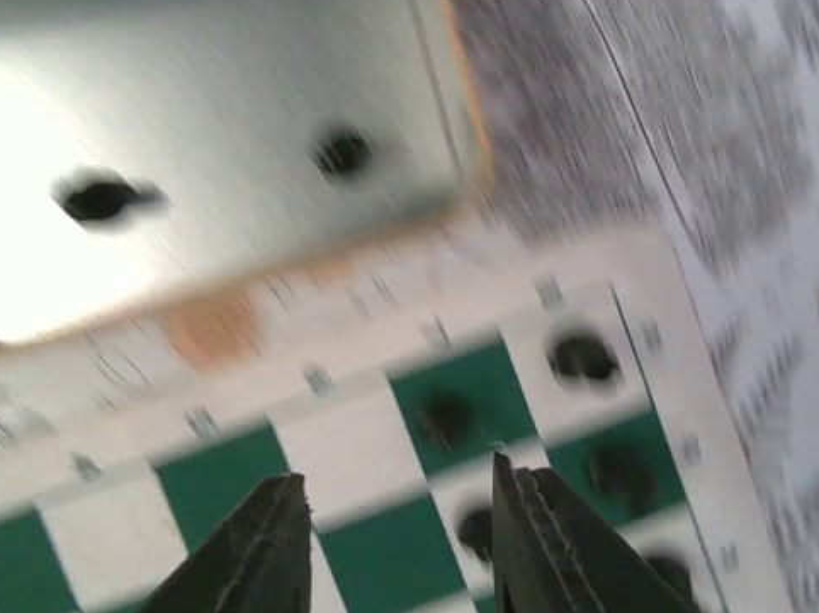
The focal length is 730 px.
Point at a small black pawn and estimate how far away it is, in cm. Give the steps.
Location: (581, 359)
Endpoints: (549, 352), (615, 361)
Apparent size = sqrt((615 - 549)^2 + (361 - 352)^2) = 67 px
Actual size ≈ 2.1 cm
Distance from the camera = focal length * actual size / apparent size = 730 * 2.1 / 67 = 22.9 cm
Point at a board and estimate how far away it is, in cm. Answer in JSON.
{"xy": [21, 549], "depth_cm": 21.6}
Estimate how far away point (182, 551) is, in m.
0.219
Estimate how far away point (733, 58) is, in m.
0.225
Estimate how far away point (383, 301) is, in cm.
22.1
